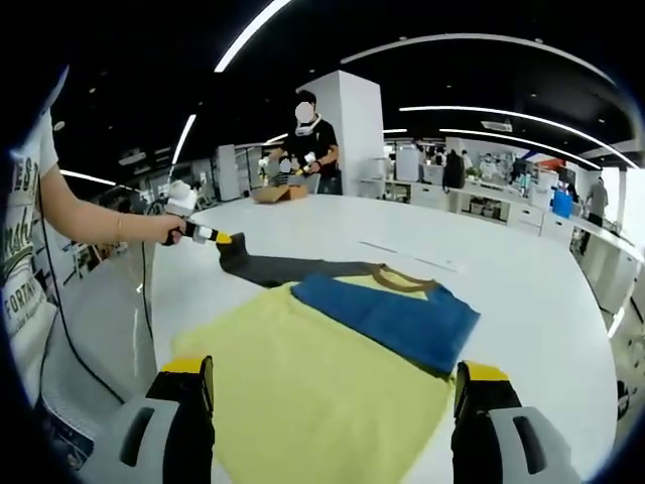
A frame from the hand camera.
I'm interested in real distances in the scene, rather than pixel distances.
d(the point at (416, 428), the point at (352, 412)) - 0.070 m
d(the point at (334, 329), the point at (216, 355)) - 0.178 m
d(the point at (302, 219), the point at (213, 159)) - 5.449 m
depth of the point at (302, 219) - 0.881 m
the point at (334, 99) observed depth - 2.238 m
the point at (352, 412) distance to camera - 0.178 m
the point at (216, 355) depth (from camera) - 0.250 m
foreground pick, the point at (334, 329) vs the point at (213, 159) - the point at (334, 329)
